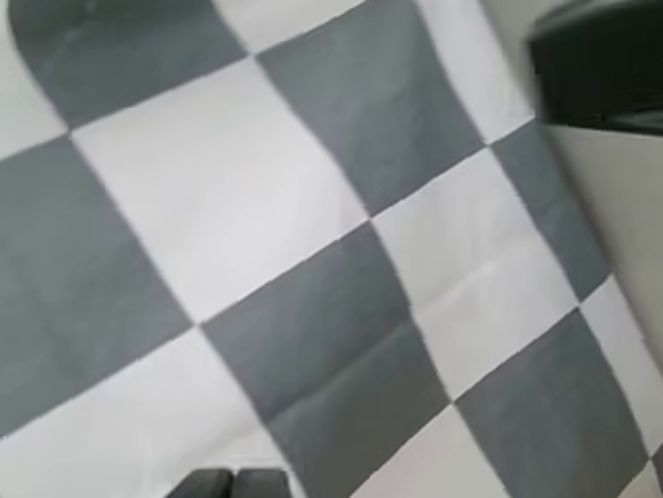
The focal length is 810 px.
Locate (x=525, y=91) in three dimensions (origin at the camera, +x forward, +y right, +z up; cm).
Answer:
(71.6, 16.9, 13.6)

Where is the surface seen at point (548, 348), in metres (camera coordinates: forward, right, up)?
(0.665, 0.179, -0.083)

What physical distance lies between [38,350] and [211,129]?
19.3 cm

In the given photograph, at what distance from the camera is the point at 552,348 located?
66.8 cm

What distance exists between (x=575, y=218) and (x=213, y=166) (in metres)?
0.341

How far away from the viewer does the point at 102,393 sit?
0.466 m

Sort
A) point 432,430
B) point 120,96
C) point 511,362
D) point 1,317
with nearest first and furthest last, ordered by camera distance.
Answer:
1. point 1,317
2. point 120,96
3. point 432,430
4. point 511,362

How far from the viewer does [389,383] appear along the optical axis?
572 mm

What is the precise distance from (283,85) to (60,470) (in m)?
0.310

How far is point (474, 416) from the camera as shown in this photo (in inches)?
24.00

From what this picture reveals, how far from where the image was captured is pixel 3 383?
44.3cm

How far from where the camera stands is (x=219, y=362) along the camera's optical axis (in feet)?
1.656

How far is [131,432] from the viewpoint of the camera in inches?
18.34

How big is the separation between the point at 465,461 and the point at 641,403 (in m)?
0.210

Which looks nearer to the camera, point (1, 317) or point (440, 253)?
point (1, 317)

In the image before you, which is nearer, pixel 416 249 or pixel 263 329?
pixel 263 329

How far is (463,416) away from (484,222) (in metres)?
0.160

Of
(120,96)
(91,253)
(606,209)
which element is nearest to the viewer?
(91,253)

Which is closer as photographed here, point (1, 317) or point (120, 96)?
point (1, 317)

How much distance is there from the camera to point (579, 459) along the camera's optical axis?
653 millimetres

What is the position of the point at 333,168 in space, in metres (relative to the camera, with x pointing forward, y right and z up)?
(0.588, 0.001, 0.057)

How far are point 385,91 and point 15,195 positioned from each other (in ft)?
0.949

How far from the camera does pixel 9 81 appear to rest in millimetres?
509
